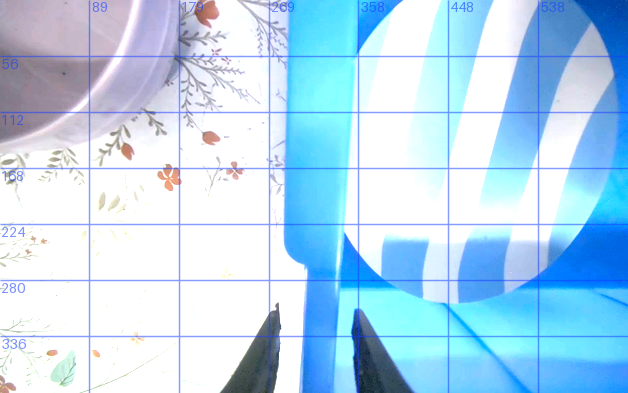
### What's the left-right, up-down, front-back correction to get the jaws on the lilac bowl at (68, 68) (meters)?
Approximately 0.151 m to the left, 0.093 m up and 0.097 m forward.

